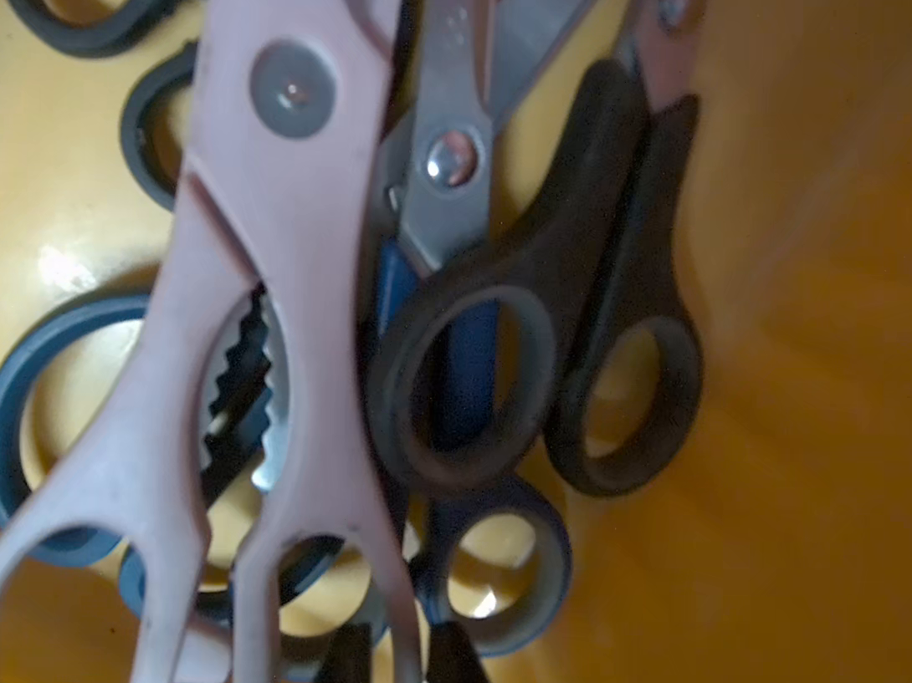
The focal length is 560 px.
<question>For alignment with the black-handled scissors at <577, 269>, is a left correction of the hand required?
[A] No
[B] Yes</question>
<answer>A</answer>
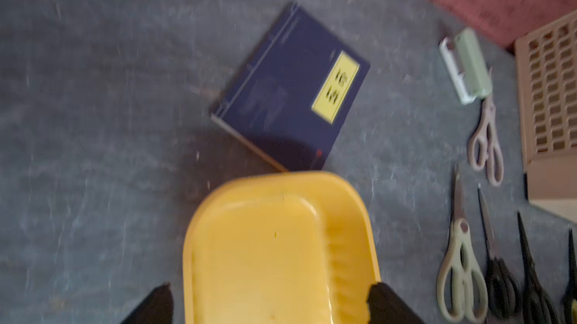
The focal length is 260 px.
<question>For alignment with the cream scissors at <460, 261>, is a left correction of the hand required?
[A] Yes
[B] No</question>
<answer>B</answer>
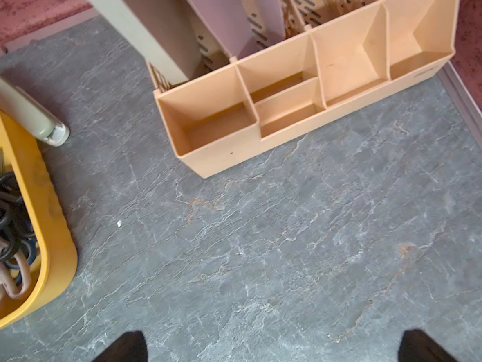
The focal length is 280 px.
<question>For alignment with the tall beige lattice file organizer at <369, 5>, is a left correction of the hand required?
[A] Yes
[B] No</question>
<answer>B</answer>
